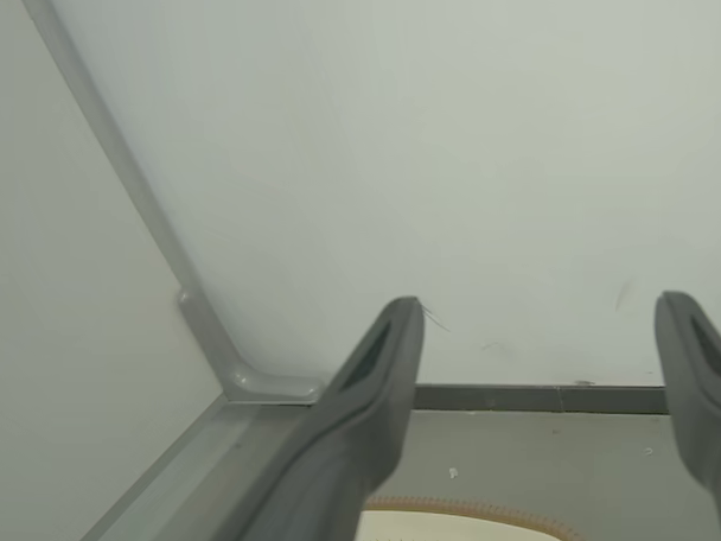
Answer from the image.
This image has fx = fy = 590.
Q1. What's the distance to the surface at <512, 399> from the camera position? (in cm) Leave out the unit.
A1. 76.1

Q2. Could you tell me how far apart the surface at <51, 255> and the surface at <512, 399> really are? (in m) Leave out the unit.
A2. 0.563

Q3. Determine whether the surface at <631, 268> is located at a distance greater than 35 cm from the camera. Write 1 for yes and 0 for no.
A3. 1

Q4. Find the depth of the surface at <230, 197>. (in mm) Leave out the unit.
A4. 783

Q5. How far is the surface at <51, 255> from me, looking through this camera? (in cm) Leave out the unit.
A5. 73.9

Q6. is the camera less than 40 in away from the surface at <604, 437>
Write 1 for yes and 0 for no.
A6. 1

